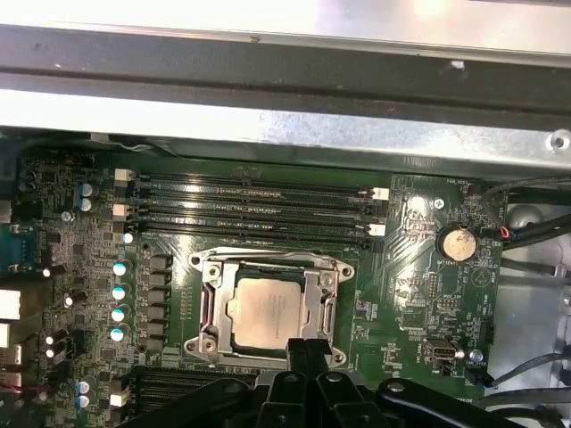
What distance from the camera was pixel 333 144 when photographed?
69mm

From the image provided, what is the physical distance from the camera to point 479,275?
22.3 cm

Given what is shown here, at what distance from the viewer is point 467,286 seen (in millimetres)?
223

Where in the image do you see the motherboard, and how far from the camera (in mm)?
(419, 294), 224 mm

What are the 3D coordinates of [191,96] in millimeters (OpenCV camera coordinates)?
(-18, -23, 68)

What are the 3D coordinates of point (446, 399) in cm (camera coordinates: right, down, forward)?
(4.7, 5.2, 10.2)

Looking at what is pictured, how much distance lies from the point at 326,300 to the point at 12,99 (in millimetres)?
185

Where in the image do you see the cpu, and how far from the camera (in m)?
(269, 314), 0.217 m

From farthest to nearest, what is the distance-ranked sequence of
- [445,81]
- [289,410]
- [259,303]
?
[259,303], [289,410], [445,81]

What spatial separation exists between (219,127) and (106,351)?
0.708 feet

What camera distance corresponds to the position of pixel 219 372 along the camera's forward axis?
8.97 inches

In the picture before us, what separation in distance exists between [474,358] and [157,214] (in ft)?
0.726

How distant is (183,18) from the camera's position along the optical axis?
236 mm

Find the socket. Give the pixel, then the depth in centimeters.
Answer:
(210, 308), 22.0 centimeters

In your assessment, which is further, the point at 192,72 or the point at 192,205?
the point at 192,205

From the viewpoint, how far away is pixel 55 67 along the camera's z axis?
0.218ft

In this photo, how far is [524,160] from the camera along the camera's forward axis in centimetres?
6.9

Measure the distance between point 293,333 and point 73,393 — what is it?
0.498 ft

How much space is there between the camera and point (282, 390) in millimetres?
103

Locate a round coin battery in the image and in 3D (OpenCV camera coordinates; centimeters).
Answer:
(459, 242), at (10.7, 1.4, 21.6)

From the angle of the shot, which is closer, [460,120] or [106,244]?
[460,120]
